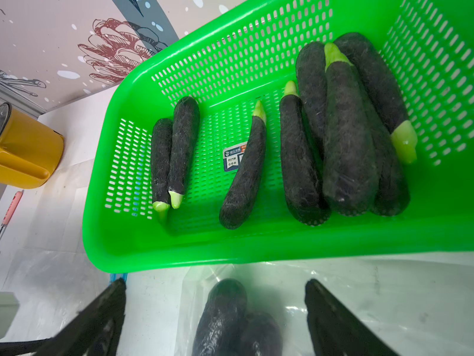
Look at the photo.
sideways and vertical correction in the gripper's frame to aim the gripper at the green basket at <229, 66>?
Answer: It's 1.8 cm to the right and 9.1 cm up.
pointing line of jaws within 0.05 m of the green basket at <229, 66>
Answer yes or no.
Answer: No
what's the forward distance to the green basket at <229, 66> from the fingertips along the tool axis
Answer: I'd say 25.1 cm.
